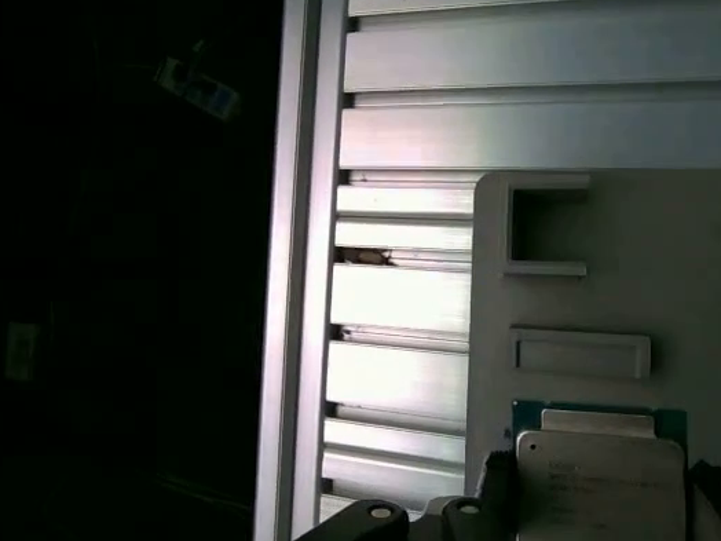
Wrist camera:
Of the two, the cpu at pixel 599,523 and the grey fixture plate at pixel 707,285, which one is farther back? the grey fixture plate
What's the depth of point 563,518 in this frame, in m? 0.148 meters
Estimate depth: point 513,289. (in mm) 204 millimeters
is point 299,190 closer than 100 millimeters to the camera no
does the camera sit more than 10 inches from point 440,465 no
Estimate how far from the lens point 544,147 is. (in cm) 20.7 centimeters
